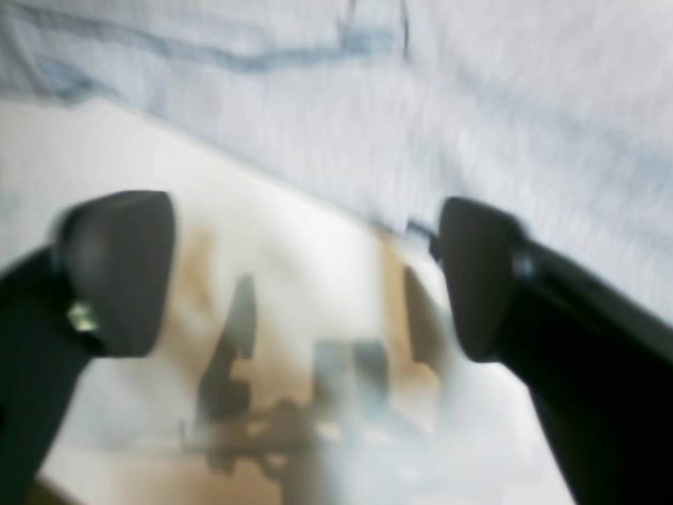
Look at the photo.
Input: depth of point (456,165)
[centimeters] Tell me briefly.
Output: Close to 19.2 cm.
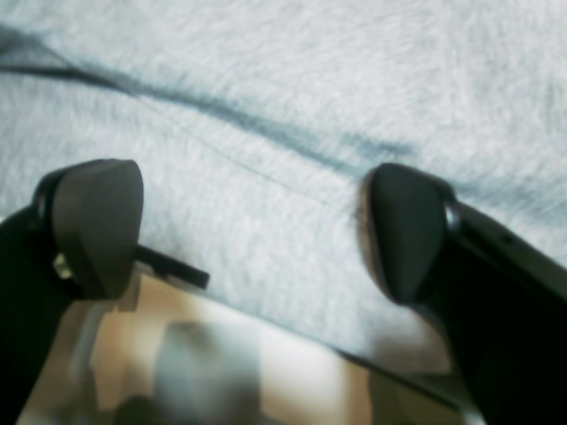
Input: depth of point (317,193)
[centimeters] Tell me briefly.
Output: Close to 12.4 cm.
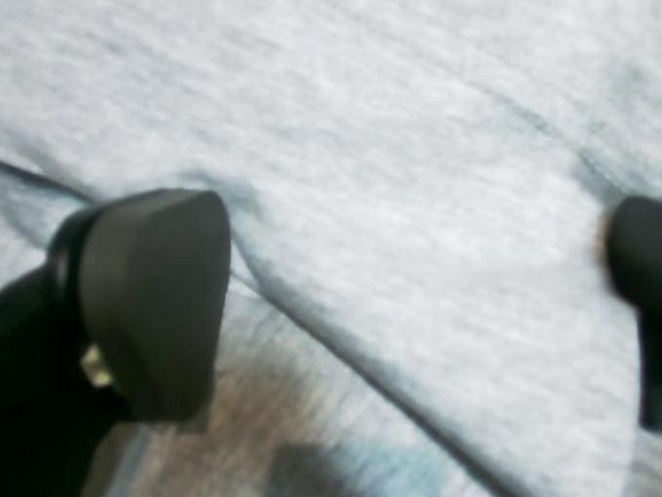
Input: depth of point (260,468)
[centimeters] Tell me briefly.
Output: Close to 9.8 cm.
